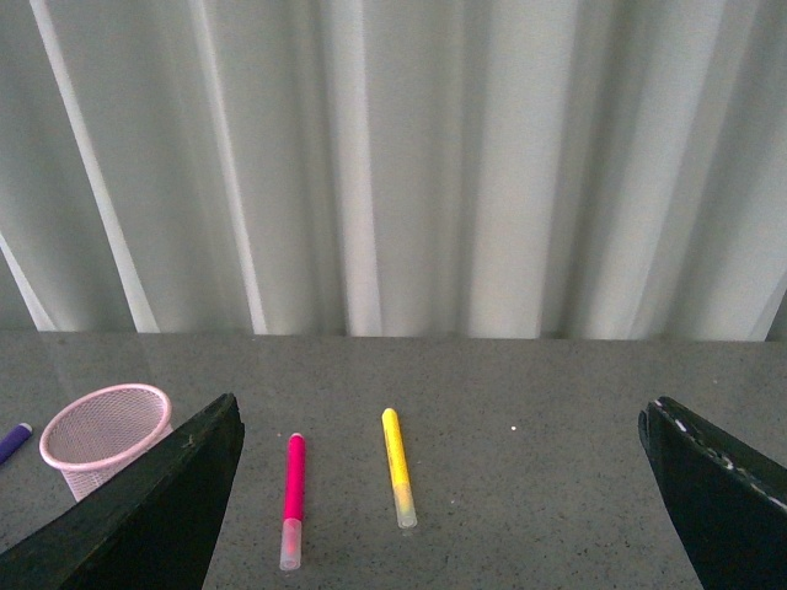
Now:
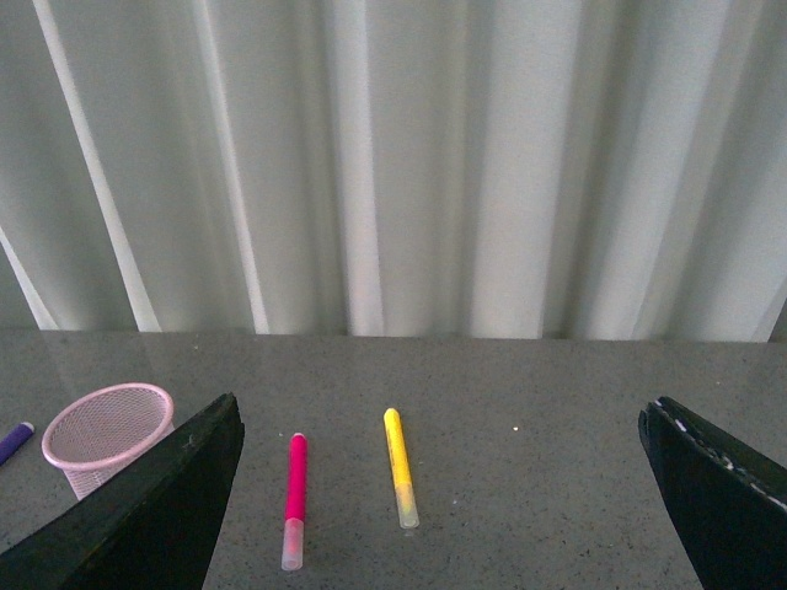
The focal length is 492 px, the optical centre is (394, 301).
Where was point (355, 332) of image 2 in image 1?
[354, 332]
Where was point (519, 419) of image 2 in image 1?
[517, 419]
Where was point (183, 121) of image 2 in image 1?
[181, 122]
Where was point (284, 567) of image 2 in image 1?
[282, 567]
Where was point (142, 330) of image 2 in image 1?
[140, 331]
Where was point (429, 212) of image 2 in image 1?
[427, 212]
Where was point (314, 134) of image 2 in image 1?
[311, 135]
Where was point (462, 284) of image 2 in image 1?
[460, 284]
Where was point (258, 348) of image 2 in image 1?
[256, 349]
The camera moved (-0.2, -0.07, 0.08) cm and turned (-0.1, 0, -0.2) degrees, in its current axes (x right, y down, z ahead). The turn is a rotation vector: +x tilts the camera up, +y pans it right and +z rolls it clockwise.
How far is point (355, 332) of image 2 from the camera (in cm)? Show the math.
Match in image 1: (354, 332)
Lens distortion: small
Corrected for the turn = (354, 332) rotated by (0.1, 0, 0.2) degrees = (354, 331)
Disparity in x = 354 - 355 = -1 px, too small to triangulate
Depth by eye ≈ 67.1 cm
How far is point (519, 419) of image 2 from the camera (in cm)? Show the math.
Match in image 1: (517, 419)
Lens distortion: small
Corrected for the turn = (517, 419) rotated by (0.1, 0, 0.2) degrees = (517, 419)
Disparity in x = 517 - 519 = -2 px, too small to triangulate
Depth by eye ≈ 51.2 cm
